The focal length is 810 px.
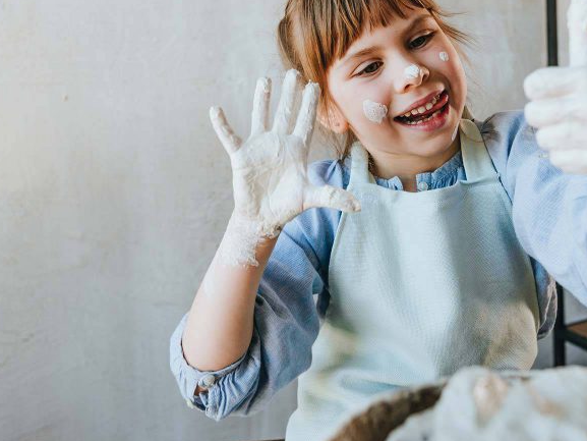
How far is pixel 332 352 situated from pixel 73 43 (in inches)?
32.5

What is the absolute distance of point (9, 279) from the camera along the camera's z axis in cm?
152

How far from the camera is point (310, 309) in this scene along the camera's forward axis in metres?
0.97

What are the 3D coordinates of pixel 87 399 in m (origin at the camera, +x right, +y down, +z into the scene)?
(-0.41, 0.36, 1.62)

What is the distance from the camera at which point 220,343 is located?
867 mm

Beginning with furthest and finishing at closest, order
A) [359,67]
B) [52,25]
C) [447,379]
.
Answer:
[52,25] > [359,67] > [447,379]

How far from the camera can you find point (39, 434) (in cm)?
160

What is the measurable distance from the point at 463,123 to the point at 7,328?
3.18ft

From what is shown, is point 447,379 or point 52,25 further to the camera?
point 52,25

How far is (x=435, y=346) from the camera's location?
95 centimetres

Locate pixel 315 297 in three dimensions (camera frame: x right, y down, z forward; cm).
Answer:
(3, 10, 108)

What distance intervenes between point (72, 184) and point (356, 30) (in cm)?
79

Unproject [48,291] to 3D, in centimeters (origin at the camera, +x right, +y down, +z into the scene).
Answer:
(-47, 14, 156)

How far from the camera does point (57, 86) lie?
4.91 ft

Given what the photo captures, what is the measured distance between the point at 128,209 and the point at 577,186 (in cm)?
99

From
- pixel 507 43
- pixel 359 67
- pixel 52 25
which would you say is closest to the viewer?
pixel 359 67

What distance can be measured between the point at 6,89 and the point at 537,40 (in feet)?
3.79

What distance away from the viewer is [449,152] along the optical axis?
1.03 metres

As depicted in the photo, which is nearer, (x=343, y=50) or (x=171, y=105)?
(x=343, y=50)

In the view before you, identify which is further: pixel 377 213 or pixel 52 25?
pixel 52 25

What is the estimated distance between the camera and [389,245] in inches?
38.7

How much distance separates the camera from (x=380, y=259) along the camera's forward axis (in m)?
0.98

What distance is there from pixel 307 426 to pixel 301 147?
1.26 ft
